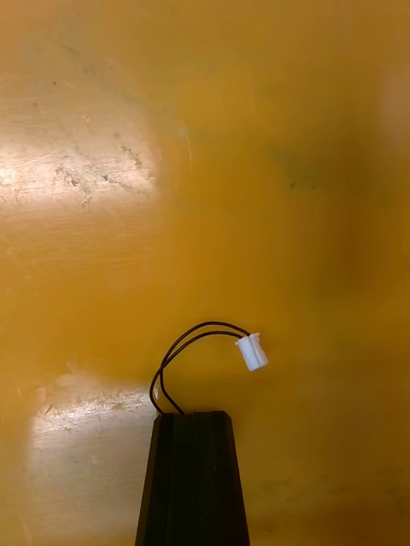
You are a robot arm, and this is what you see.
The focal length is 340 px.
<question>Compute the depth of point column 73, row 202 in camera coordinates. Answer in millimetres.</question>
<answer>82 millimetres</answer>
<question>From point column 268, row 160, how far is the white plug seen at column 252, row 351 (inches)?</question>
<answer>2 inches</answer>
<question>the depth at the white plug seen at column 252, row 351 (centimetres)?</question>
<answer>9 centimetres</answer>
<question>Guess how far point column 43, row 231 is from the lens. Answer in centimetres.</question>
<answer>8 centimetres</answer>
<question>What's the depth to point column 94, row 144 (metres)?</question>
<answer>0.08 metres</answer>
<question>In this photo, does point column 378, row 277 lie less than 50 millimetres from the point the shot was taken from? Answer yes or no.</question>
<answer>no</answer>
